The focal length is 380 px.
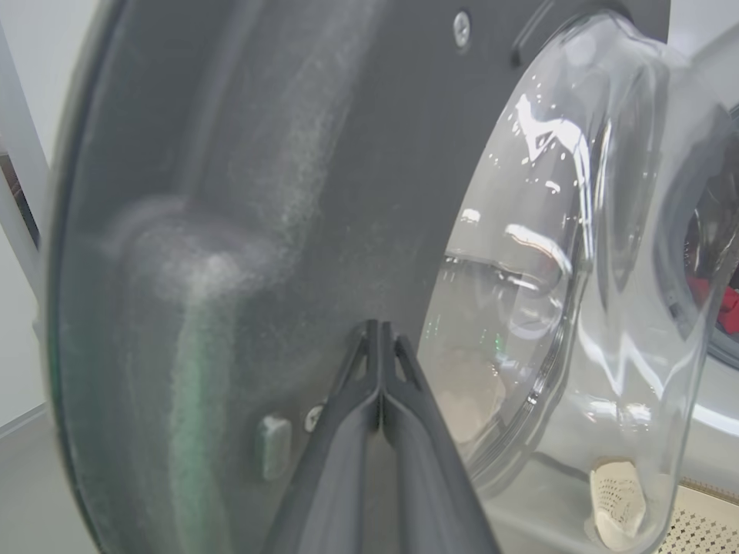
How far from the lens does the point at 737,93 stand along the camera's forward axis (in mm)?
291

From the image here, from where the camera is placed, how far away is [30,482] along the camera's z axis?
0.55 m

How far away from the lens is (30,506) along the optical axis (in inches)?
20.38

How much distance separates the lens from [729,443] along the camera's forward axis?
1.319 ft

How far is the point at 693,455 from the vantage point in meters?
0.43

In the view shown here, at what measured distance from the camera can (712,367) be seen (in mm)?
396

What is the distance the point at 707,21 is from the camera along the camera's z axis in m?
0.28

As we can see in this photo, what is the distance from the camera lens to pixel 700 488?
42.2 centimetres

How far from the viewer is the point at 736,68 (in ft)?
0.93
